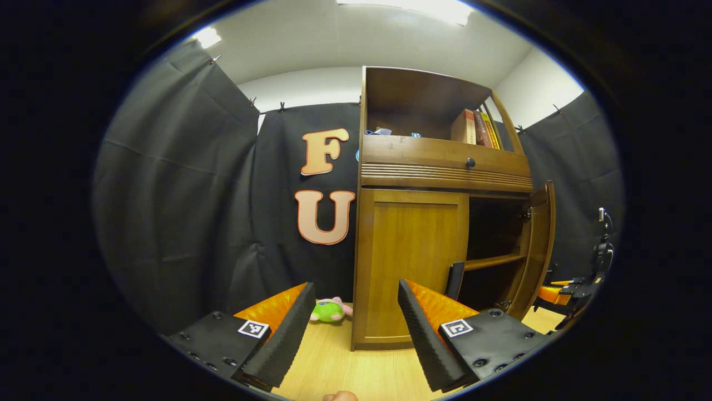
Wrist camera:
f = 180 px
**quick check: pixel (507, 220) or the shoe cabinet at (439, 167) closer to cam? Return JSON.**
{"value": "shoe cabinet at (439, 167)"}

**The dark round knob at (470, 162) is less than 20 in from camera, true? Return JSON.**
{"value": true}

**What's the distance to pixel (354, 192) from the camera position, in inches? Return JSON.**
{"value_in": 38.0}

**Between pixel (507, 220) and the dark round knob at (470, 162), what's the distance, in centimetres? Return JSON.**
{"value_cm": 35.8}

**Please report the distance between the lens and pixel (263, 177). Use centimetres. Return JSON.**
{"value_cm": 95.6}

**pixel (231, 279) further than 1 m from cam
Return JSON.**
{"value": false}

